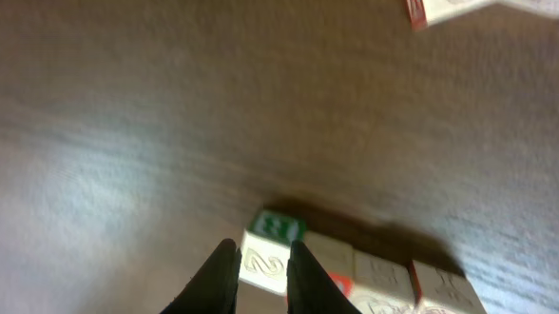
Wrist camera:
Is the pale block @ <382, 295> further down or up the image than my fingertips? In the image, the pale block @ <382, 295> appears further down.
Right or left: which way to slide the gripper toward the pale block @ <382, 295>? That's right.
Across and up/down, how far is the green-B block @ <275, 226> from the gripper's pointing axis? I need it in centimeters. Move 0.8 centimetres to the right and 4.5 centimetres down.
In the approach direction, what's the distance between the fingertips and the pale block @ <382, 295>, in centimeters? Close to 3.4 centimetres.
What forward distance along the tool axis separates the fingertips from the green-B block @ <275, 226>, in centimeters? 6.7 centimetres in the pointing direction.
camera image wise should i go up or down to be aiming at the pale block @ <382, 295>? Down, in the camera frame.
